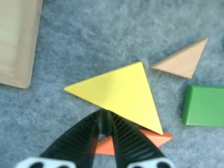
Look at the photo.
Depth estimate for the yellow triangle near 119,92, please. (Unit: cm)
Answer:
13.1 cm, roughly.
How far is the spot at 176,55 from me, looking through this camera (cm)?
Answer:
Its depth is about 12.4 cm.
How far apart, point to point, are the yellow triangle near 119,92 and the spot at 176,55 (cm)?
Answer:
That's roughly 5.4 cm.
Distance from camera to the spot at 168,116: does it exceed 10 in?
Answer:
no
